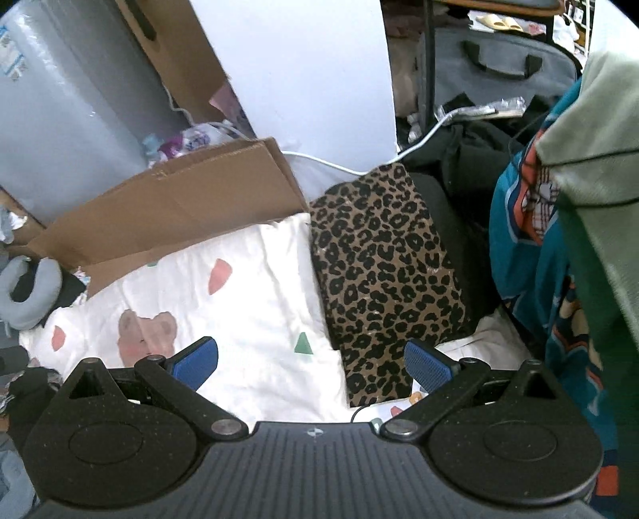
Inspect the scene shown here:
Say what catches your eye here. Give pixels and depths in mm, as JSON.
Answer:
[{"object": "teal printed garment", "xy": [519, 256], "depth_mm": 317}]

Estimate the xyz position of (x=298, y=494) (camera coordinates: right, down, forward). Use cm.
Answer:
(-0.3, 3.8, 3.9)

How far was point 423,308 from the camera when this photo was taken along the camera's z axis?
0.411 meters

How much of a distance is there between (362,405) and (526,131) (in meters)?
0.539

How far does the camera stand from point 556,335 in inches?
11.01

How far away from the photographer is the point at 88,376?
0.067 meters

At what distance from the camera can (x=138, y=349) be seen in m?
0.557

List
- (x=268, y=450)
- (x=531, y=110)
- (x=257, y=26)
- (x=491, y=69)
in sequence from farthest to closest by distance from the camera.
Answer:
(x=491, y=69)
(x=531, y=110)
(x=257, y=26)
(x=268, y=450)

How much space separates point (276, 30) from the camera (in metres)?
0.303

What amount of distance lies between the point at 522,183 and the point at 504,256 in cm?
10.3

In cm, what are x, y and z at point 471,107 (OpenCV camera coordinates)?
(33.8, -34.8, 50.9)

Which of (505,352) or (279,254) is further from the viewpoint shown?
(279,254)

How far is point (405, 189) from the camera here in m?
0.480

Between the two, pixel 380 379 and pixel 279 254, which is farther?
pixel 279 254

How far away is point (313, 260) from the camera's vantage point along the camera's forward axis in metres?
0.549

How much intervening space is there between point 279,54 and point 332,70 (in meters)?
0.083

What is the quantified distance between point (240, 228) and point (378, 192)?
0.320m

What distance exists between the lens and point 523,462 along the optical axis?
3.8cm
